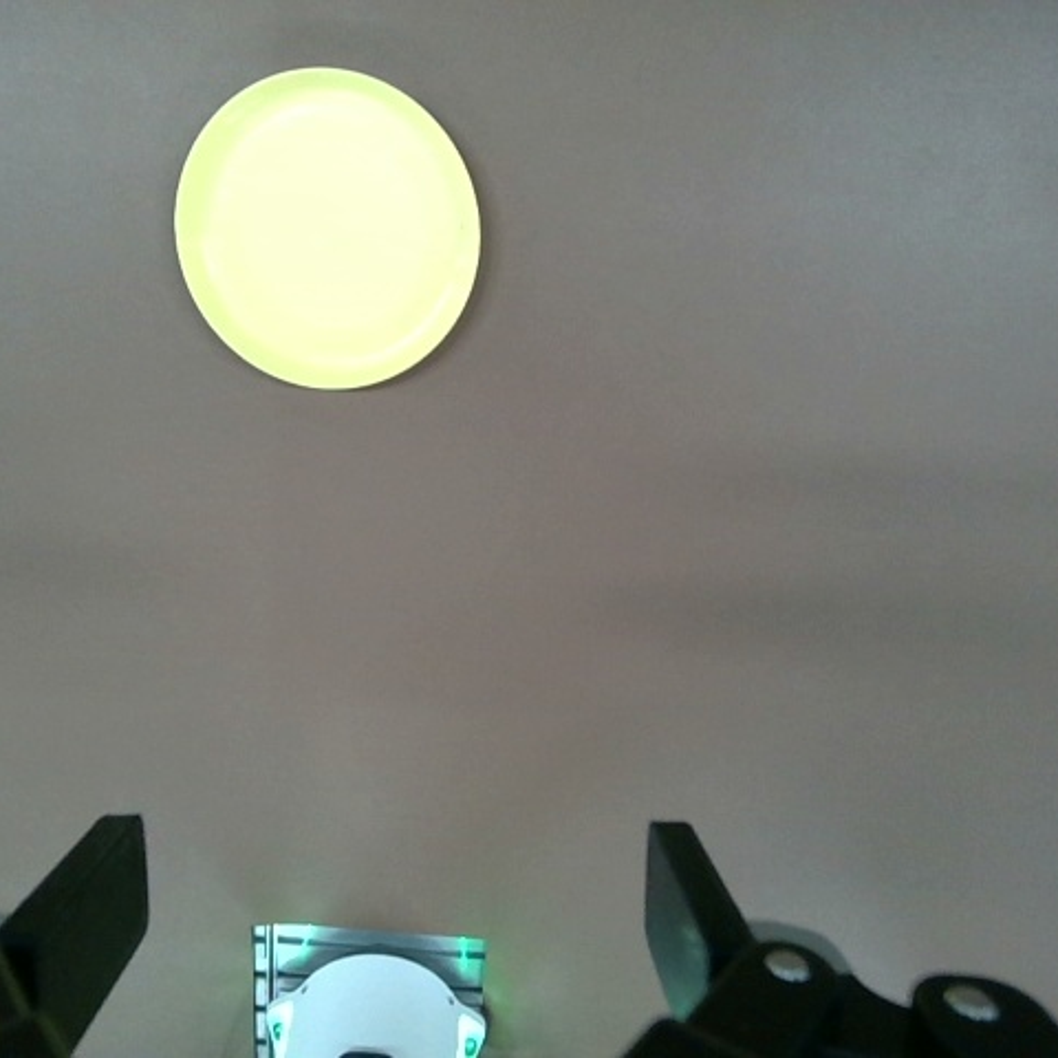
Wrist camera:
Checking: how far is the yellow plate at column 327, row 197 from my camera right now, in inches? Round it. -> about 20 inches
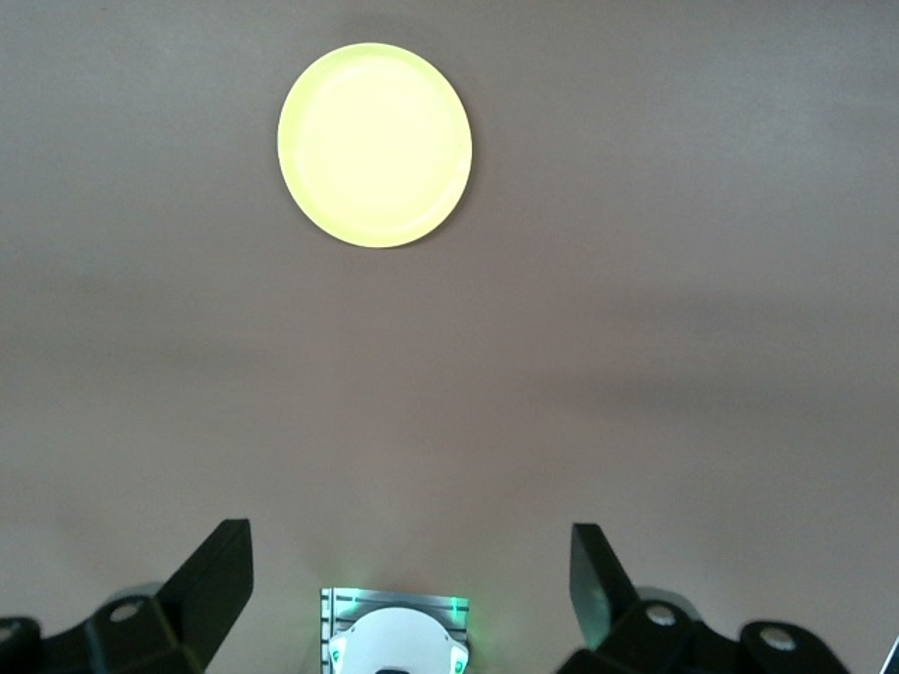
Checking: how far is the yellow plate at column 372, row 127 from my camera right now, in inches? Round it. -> about 20 inches
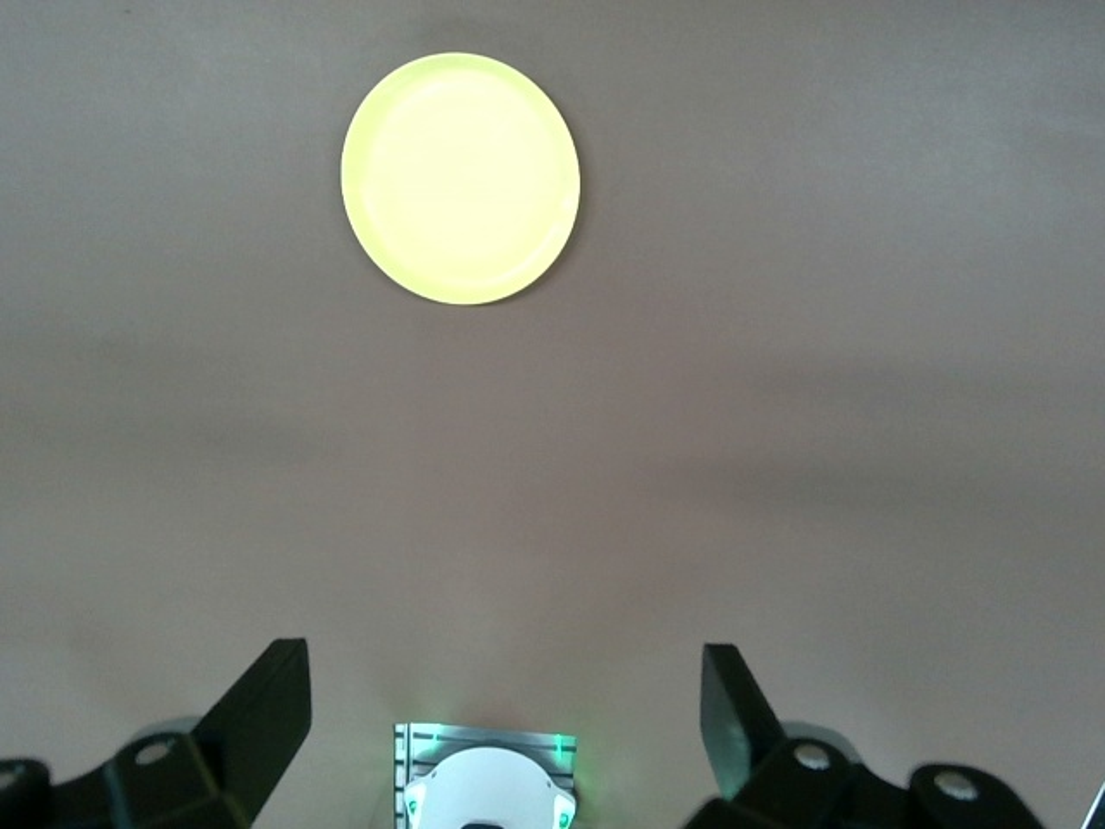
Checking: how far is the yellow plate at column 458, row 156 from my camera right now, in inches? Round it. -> about 20 inches
